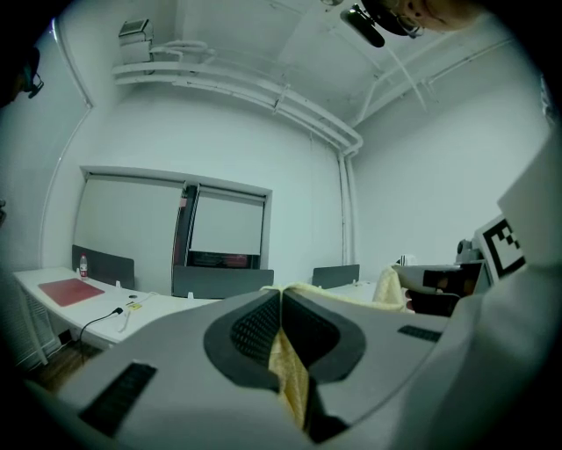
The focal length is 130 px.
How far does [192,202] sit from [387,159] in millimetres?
2436

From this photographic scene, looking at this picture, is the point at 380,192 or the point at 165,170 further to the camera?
the point at 380,192

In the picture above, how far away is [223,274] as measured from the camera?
93.5 cm

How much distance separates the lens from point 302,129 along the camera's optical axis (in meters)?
1.663

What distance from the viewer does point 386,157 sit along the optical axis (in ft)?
4.730

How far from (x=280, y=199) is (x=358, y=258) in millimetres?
1311

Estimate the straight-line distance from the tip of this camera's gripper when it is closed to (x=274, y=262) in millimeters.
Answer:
1130

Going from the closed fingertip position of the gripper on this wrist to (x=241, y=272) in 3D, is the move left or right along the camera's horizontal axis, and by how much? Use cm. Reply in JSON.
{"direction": "left", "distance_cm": 31.2}

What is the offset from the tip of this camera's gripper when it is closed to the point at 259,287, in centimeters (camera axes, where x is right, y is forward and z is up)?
(-18.1, 92.5, -48.2)

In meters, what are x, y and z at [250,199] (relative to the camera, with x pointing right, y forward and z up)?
(-0.316, 1.384, 0.253)

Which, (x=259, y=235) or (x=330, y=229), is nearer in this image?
(x=259, y=235)

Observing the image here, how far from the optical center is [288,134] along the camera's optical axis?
1.529 metres

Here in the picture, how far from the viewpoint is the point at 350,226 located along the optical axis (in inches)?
67.50

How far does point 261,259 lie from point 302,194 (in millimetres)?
838

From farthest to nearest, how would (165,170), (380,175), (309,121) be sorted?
(380,175) → (309,121) → (165,170)

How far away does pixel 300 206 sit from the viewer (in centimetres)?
142.1

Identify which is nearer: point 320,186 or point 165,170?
point 165,170

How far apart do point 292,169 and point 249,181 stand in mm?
548

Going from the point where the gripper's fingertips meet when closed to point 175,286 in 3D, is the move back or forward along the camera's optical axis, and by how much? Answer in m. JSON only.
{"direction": "forward", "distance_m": 0.664}

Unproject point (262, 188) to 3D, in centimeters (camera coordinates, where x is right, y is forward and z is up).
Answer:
(-17.1, 127.9, 34.7)

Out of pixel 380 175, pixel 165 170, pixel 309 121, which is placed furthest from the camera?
pixel 380 175

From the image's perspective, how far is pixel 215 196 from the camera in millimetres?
1228

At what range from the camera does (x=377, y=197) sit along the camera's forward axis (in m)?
1.549

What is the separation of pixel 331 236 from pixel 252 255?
3.138 ft

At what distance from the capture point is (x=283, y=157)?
56.14 inches

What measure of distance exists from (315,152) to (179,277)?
2.052m

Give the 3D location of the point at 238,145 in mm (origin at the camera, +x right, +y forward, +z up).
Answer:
(-429, 1213, 802)
